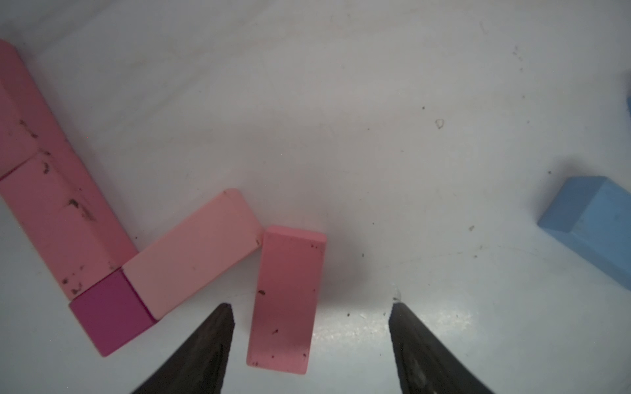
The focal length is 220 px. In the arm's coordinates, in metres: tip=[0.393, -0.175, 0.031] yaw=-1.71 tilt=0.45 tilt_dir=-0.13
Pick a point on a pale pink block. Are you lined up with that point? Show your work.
Pale pink block: at (195, 252)
Where the gripper would land: (313, 312)
Gap right in the image ≈ -0.053 m
Gap up in the image ≈ 0.025 m
Image right, in the arm's axes = (cos(yaw), sin(yaw)) = (cos(-1.71), sin(-1.71)) = (-0.139, -0.990)
Image up, in the arm's axes = (-sin(yaw), cos(yaw)) = (0.990, -0.139)
Move = gap right · image right + gap up · image up = -0.053 · (-0.139, -0.990) + 0.025 · (0.990, -0.139) = (0.032, 0.049) m
Goal = tip + move = (0.393, -0.175) + (0.032, 0.049) = (0.425, -0.126) m
Distance to move = √(0.032² + 0.049²) = 0.059 m
Lined up (within 0.02 m)? 0.059 ≥ 0.02, so no
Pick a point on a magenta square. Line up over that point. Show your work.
Magenta square: at (112, 310)
Where the gripper would land: (313, 312)
Gap right in the image ≈ -0.092 m
Gap up in the image ≈ -0.001 m
Image right, in the arm's axes = (cos(yaw), sin(yaw)) = (cos(-1.71), sin(-1.71)) = (-0.139, -0.990)
Image up, in the arm's axes = (-sin(yaw), cos(yaw)) = (0.990, -0.139)
Move = gap right · image right + gap up · image up = -0.092 · (-0.139, -0.990) + (-0.001) · (0.990, -0.139) = (0.012, 0.091) m
Goal = tip + move = (0.393, -0.175) + (0.012, 0.091) = (0.405, -0.084) m
Distance to move = √(0.012² + 0.091²) = 0.092 m
Already lined up (within 0.02 m)? 0.092 ≥ 0.02, so no
